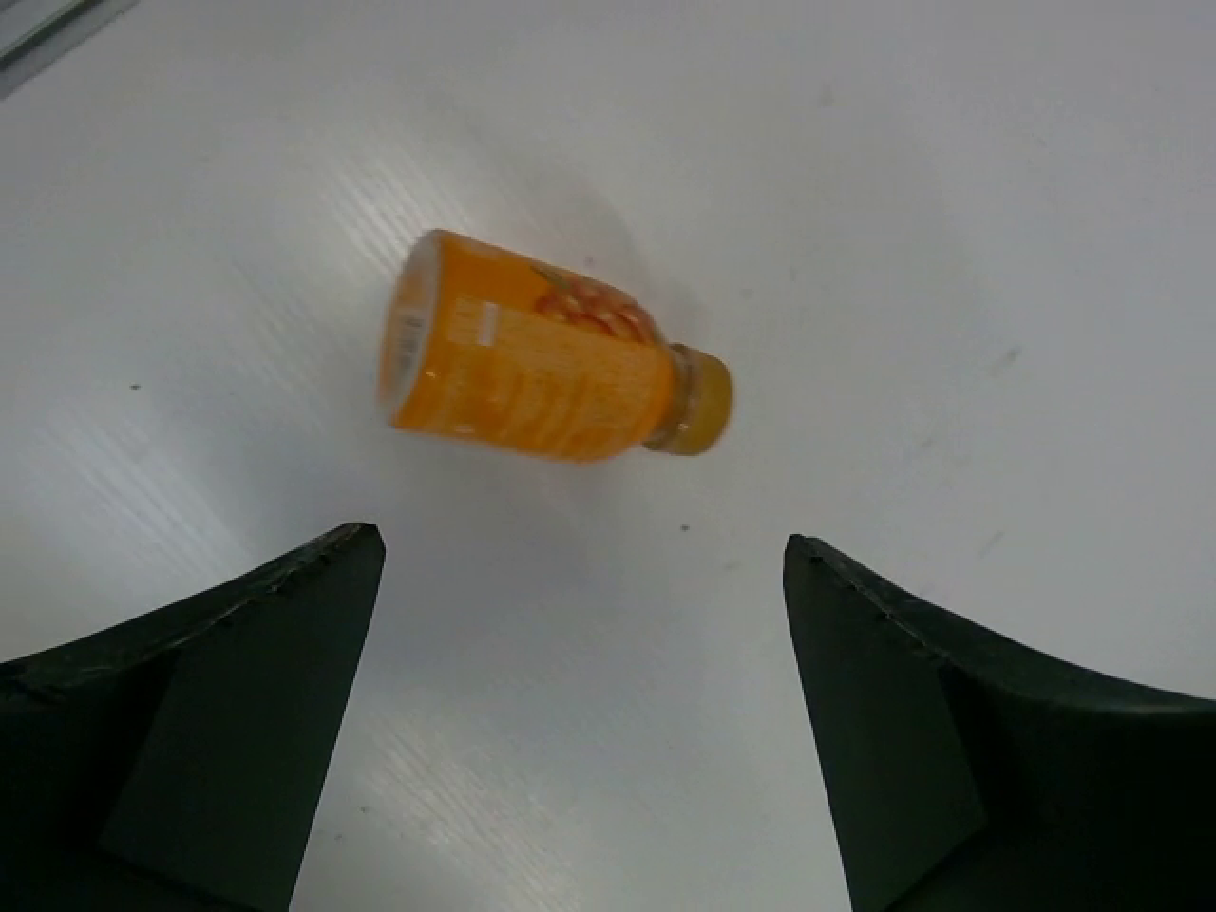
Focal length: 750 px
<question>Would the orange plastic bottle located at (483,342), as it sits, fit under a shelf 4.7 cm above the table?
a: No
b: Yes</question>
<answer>a</answer>
